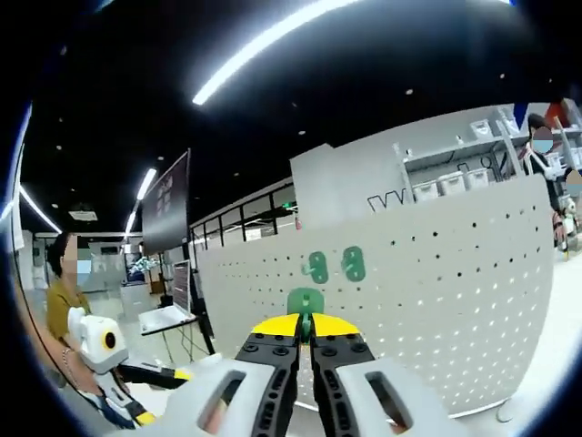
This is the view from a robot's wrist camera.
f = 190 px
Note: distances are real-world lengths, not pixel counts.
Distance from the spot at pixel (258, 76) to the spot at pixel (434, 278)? 2.21 m
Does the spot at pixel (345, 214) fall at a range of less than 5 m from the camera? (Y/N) Y
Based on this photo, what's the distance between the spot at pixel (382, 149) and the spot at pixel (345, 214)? 1.13 m
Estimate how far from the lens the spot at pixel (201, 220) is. 5.50 m
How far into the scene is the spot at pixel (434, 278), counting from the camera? 0.18 m
